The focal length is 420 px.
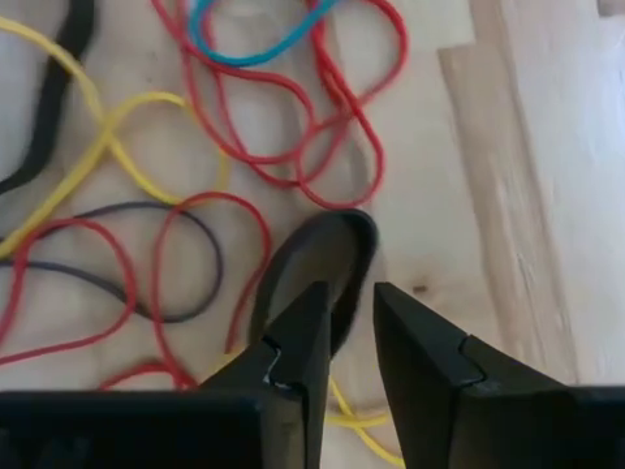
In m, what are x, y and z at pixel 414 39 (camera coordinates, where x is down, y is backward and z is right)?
(-0.061, -0.131, 0.032)

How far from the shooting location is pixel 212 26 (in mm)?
126

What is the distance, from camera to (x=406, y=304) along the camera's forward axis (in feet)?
0.311

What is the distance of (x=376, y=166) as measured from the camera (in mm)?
131

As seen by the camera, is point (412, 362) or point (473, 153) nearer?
point (412, 362)

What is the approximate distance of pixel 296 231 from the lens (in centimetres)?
13.0

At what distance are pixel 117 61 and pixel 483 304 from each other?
134 mm

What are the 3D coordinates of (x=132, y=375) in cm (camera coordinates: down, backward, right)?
(4.2, -12.8, -5.4)

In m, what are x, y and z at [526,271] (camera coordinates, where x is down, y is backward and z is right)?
(0.012, -0.137, 0.070)

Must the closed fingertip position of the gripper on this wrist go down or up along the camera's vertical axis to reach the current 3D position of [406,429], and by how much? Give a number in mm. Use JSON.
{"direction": "down", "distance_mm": 21}

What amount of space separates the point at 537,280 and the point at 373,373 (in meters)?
0.062

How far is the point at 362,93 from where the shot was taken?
130mm

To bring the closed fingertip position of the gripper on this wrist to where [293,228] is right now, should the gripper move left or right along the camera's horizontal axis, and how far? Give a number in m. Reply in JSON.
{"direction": "left", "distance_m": 0.018}

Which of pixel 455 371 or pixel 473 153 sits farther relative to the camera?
pixel 473 153

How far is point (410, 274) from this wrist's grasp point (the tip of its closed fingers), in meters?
0.032

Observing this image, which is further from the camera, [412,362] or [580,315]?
[580,315]

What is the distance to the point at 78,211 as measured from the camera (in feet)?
0.410

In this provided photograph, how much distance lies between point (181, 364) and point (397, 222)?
0.079 m

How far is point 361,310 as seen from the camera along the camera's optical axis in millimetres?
134

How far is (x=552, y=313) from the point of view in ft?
0.454

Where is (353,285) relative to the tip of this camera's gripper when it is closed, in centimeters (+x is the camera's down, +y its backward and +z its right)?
(-0.2, -2.3, 0.0)

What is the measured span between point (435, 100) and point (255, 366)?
10.3 cm

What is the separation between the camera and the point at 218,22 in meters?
0.126

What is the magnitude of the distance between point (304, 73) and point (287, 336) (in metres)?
0.086

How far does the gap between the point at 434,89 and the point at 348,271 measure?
6.3 cm
